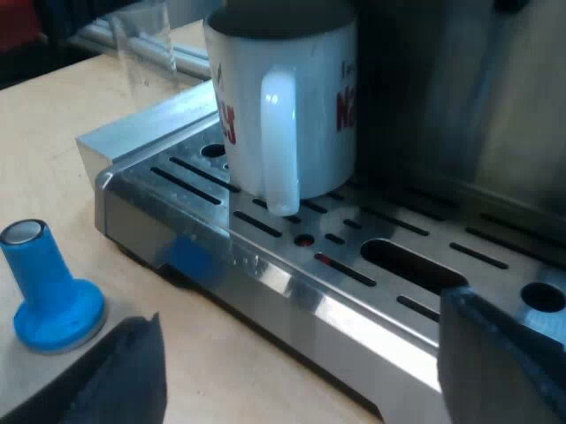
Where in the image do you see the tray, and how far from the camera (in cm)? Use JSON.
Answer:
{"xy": [265, 265], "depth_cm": 27.5}

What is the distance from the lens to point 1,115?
56.8cm

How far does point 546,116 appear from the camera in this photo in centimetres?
26.4

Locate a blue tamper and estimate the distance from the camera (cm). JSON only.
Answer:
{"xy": [48, 291], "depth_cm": 29.6}

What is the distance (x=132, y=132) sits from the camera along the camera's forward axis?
407 millimetres

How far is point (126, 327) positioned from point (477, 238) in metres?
0.217

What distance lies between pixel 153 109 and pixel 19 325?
0.202m

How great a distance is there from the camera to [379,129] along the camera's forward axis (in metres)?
0.330

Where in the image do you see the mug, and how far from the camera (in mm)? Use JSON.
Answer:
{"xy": [284, 97], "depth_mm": 245}

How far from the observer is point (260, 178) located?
0.306 m

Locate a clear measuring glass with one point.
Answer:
[146, 49]

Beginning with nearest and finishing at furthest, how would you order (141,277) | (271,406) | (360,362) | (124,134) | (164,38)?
1. (360,362)
2. (271,406)
3. (141,277)
4. (124,134)
5. (164,38)

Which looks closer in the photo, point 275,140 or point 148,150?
point 275,140

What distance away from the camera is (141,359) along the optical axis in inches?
3.94

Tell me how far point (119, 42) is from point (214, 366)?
30.1 cm

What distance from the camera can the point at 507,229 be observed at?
0.926 feet

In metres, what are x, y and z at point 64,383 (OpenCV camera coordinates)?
(-0.034, 0.024, 0.082)

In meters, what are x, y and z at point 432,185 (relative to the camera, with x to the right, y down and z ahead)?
(0.083, -0.022, 0.318)

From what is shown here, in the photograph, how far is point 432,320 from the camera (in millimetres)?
241

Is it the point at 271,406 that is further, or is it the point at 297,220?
the point at 297,220

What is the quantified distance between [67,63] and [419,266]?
1.985ft
